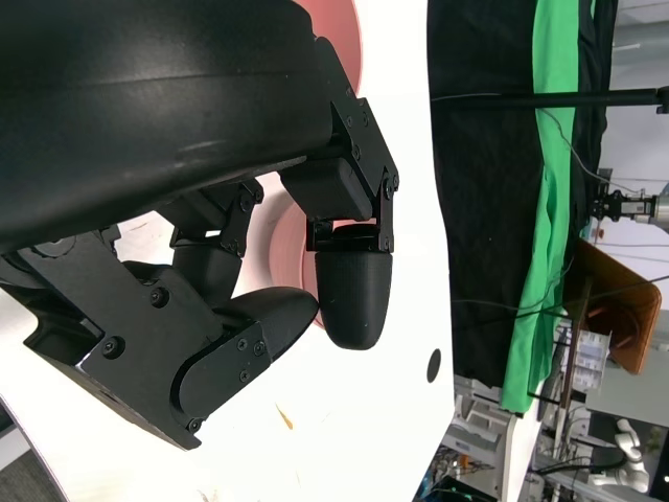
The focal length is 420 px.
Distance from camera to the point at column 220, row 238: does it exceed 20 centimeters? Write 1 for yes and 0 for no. 0
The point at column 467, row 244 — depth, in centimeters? Roughly 93.9 centimeters
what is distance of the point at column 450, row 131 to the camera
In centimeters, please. Roughly 83.8 centimeters
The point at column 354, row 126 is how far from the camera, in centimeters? Roughly 11.4 centimeters
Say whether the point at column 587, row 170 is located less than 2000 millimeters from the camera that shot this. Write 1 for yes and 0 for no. 1
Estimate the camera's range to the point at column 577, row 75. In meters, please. Roughly 0.789 meters
